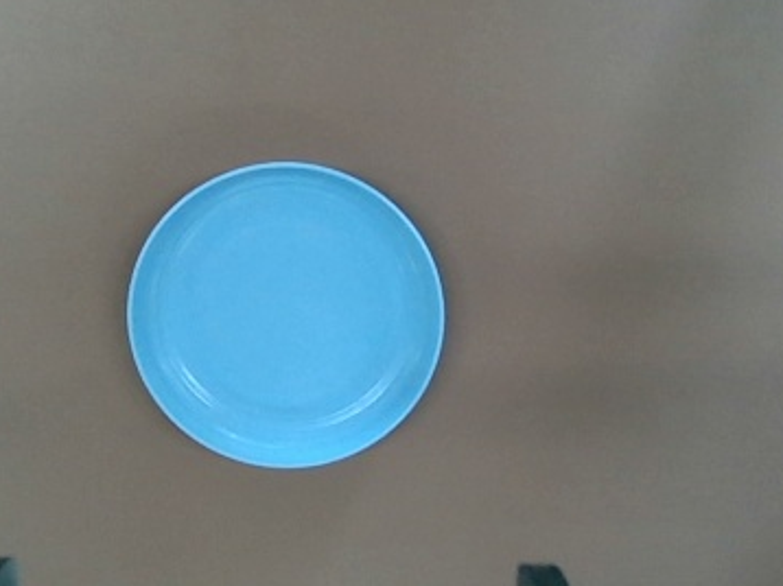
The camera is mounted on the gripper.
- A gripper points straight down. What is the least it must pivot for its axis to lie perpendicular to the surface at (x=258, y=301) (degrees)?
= 1
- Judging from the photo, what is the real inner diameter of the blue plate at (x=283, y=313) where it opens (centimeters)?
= 18
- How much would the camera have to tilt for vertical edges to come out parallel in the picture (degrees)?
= 77
